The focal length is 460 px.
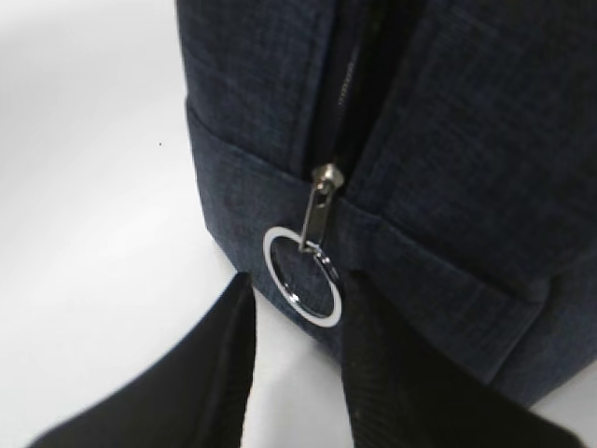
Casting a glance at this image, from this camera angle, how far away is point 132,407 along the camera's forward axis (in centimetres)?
6.5

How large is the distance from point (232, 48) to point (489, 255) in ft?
0.203

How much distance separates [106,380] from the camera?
15.9 centimetres

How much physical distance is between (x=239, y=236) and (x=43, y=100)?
171 mm

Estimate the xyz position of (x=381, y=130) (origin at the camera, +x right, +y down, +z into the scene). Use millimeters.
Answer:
(14, -14, 82)

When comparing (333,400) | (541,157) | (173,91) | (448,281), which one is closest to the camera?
(541,157)

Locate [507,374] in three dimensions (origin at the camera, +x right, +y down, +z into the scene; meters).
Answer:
(0.049, 0.040, 0.109)

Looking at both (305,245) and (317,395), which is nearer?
(305,245)

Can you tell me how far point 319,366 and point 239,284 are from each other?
69 mm

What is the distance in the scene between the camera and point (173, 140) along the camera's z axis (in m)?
0.230

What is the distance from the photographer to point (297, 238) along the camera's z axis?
117mm

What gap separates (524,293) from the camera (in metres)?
0.086

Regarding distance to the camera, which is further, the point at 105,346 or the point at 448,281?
the point at 105,346

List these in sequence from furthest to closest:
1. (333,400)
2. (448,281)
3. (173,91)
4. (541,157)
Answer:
1. (173,91)
2. (333,400)
3. (448,281)
4. (541,157)

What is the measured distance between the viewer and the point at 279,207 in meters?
0.115

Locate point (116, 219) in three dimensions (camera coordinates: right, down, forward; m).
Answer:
(-0.080, 0.006, 0.199)

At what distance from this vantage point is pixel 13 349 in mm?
164

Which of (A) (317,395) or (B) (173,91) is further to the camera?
(B) (173,91)

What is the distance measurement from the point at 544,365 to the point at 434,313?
1.23 inches

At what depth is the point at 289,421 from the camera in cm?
15.3

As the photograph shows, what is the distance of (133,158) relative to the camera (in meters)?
0.222

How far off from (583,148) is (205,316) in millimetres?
73

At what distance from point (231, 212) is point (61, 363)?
0.289 ft
